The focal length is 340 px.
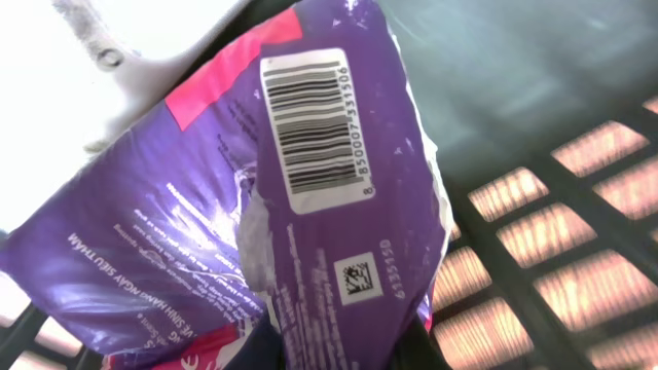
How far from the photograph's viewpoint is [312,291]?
61 mm

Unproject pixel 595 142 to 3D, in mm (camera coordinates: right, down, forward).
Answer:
(100, -17, 125)

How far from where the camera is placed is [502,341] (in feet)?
0.327

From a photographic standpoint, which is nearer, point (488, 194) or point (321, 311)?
point (321, 311)

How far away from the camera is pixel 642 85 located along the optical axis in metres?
0.127

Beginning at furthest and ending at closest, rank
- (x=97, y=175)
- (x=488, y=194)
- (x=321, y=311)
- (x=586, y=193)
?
(x=488, y=194), (x=586, y=193), (x=97, y=175), (x=321, y=311)

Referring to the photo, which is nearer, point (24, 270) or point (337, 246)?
point (337, 246)

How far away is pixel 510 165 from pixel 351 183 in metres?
0.100

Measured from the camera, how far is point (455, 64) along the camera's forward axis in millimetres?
130

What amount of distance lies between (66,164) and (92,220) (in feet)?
0.286

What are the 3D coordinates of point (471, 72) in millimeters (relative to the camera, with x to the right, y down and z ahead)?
(56, -45, 131)

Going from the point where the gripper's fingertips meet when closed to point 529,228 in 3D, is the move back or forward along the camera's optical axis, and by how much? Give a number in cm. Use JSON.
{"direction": "forward", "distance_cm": 2.2}

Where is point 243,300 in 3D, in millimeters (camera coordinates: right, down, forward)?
(-27, 36, 105)

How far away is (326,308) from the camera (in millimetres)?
60

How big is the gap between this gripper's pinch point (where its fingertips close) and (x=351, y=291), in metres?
0.038

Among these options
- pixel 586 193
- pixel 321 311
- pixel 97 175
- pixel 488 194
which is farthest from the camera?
pixel 488 194

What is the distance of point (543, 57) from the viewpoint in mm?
130

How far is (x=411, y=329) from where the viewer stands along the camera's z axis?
0.060 m

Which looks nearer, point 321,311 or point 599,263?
point 321,311

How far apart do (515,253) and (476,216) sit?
2.1 centimetres

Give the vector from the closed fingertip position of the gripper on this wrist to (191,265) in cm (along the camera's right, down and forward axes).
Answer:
(-3.9, -1.1, 0.2)

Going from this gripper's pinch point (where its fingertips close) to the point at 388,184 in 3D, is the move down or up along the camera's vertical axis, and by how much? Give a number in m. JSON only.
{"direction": "up", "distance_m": 0.034}

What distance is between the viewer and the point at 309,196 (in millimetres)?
66

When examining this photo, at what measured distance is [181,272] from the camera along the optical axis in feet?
0.318

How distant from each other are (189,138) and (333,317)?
0.184 ft

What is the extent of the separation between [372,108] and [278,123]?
0.020 meters

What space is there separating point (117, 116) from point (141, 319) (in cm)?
8.9
